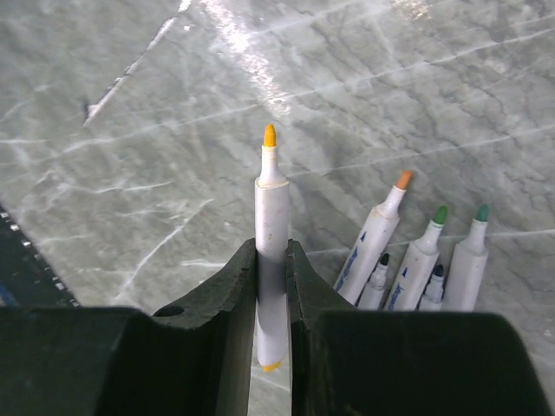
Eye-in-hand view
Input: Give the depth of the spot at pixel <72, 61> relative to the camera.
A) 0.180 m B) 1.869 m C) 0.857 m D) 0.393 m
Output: A
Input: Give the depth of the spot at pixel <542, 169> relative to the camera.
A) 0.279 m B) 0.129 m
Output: B
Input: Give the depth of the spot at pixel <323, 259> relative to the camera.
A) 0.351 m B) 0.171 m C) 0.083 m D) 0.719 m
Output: B
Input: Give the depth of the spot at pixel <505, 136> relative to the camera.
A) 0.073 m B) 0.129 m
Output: B
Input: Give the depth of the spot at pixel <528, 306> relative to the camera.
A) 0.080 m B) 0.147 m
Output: B
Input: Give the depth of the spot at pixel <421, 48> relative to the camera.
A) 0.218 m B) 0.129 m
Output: B
